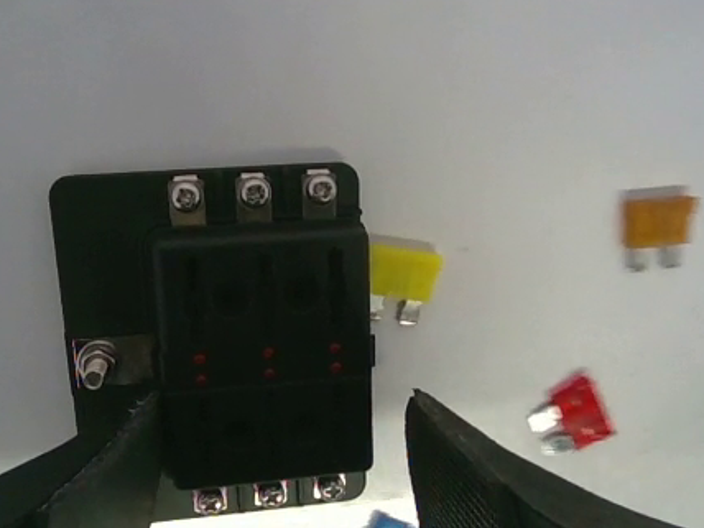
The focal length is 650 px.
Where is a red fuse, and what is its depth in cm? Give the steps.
Position in the image: (568, 423)
Edge pixels: (536, 432), (599, 401)
Size in pixels = sqrt((599 - 536)^2 + (432 - 401)^2) = 70 px
True size: about 2.0 cm
Distance from the camera = focal length * true size / size in pixels = 650 * 2.0 / 70 = 18.6 cm
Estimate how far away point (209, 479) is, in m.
0.150
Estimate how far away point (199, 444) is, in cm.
14.7
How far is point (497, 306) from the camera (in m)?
0.169
